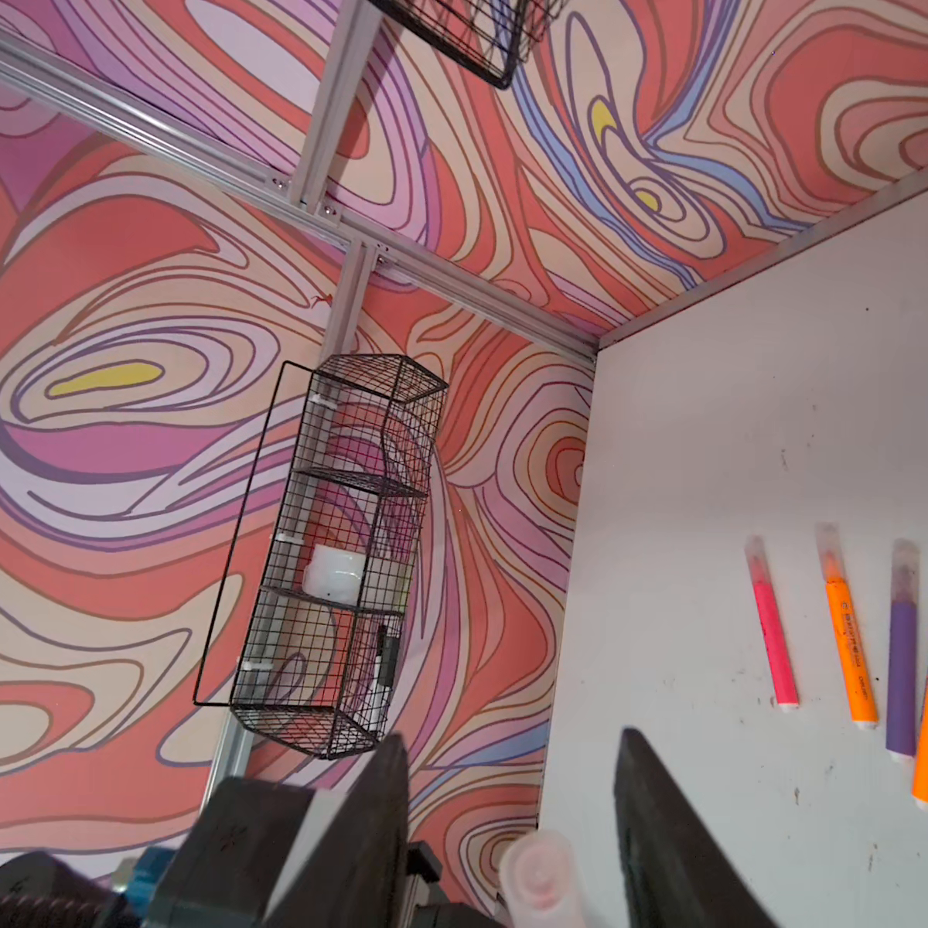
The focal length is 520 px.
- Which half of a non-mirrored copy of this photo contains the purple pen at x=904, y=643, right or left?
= right
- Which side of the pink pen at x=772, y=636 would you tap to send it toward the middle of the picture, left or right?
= right
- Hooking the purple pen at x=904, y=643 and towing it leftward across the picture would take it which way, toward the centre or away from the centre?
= toward the centre
